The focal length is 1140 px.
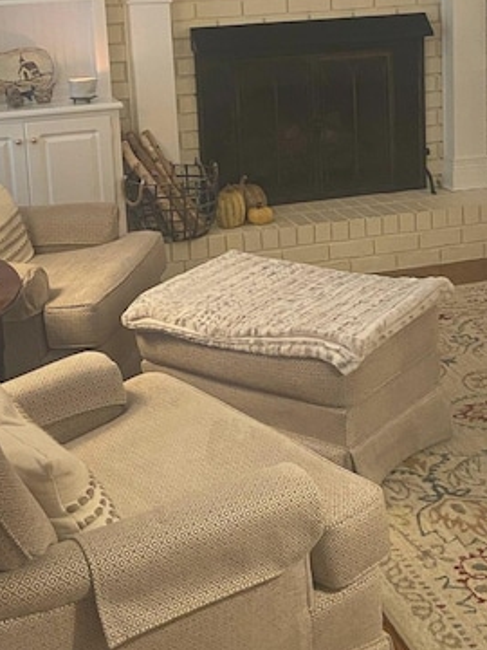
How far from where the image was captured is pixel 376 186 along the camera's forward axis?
562 centimetres

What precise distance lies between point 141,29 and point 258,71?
24.2 inches

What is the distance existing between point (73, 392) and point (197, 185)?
2668 mm

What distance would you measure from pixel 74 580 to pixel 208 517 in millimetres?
258

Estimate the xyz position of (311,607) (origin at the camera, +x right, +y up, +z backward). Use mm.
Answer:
(129, -525, -2240)

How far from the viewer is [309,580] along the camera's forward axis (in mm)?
2227

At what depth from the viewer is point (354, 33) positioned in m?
5.32

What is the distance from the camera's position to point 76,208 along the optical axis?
166 inches

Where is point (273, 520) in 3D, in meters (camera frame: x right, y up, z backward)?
(0.05, -0.34, -2.09)

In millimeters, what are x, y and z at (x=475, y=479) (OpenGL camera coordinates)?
(661, -432, -3312)

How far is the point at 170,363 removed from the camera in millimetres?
3359

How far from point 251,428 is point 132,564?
29.0 inches

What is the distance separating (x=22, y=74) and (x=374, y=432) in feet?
8.33

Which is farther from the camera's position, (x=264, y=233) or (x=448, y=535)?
(x=264, y=233)

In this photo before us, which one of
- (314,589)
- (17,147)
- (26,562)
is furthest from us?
(17,147)

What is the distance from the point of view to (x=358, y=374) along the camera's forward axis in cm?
306

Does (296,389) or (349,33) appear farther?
(349,33)

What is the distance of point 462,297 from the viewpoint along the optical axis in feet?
15.8

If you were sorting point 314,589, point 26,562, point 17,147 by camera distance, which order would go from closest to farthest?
point 26,562, point 314,589, point 17,147

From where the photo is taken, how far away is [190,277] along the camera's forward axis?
139 inches

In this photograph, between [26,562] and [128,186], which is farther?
[128,186]

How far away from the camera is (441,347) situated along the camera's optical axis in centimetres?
431

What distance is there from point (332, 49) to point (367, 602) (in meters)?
3.54
